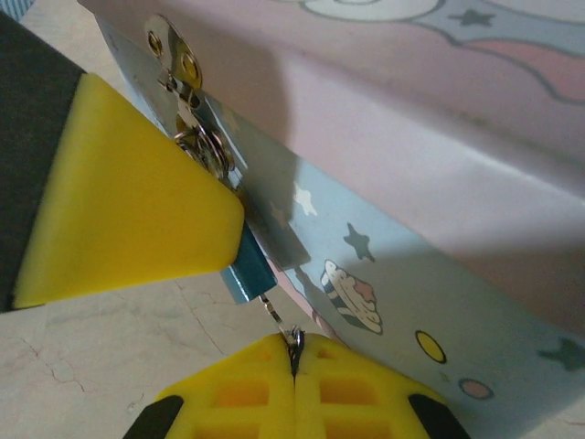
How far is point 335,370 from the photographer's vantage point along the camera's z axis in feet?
0.238

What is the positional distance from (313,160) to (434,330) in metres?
0.036

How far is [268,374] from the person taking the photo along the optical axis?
0.233 ft

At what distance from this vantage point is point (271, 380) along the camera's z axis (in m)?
0.069

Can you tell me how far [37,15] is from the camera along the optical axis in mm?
486

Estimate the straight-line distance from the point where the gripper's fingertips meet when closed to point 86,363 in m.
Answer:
0.161

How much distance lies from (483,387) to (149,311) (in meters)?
0.173

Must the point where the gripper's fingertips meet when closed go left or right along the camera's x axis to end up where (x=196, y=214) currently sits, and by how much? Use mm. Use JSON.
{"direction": "left", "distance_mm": 19}

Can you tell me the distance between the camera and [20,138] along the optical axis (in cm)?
4.6

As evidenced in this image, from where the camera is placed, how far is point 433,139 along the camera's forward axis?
0.134 ft

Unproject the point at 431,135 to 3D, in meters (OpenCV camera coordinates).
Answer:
(0.016, -0.010, 0.041)

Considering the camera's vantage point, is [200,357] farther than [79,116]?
Yes

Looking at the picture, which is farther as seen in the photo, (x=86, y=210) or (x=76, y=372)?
(x=76, y=372)

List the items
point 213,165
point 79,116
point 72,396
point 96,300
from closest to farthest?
point 79,116 → point 213,165 → point 72,396 → point 96,300

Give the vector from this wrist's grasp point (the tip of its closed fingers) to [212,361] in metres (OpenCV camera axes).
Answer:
(-0.037, 0.031, 0.074)

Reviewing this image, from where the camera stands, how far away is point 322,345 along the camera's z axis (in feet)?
0.274

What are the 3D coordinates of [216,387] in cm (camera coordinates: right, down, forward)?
(-1.4, 3.2, 6.9)

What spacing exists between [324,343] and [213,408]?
32 mm

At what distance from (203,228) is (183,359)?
0.128 metres

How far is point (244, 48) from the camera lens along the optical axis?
0.186 feet

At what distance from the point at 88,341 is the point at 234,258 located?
17.1 cm

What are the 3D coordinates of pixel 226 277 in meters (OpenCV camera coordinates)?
(-0.015, 0.014, 0.087)

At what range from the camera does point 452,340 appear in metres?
0.060

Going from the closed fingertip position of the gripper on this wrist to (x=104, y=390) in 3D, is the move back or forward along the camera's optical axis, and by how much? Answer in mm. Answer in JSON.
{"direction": "forward", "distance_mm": 93}

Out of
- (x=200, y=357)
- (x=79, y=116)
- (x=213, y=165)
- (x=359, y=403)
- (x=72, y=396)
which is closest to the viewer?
(x=79, y=116)

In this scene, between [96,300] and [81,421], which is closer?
[81,421]

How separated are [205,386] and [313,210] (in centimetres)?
3.9
